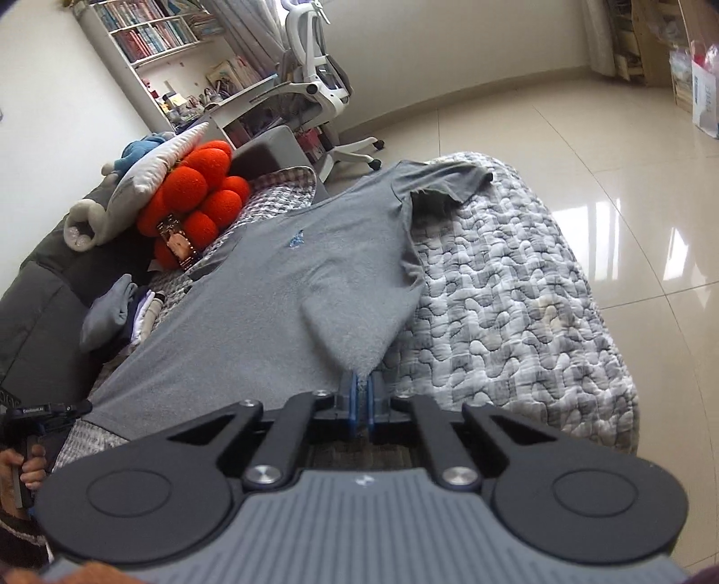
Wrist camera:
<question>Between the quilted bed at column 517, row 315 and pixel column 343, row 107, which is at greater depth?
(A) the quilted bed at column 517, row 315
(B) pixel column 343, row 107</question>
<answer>(B)</answer>
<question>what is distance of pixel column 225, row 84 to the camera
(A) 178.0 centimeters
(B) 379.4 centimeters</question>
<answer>(A)</answer>
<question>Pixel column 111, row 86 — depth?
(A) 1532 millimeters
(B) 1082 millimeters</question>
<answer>(B)</answer>
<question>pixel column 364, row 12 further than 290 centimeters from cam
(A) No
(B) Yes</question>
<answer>(A)</answer>
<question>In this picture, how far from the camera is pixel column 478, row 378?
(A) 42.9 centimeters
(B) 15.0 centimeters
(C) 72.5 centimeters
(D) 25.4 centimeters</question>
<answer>(D)</answer>
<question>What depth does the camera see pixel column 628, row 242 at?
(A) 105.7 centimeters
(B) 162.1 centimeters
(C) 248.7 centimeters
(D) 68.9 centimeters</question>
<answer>(D)</answer>
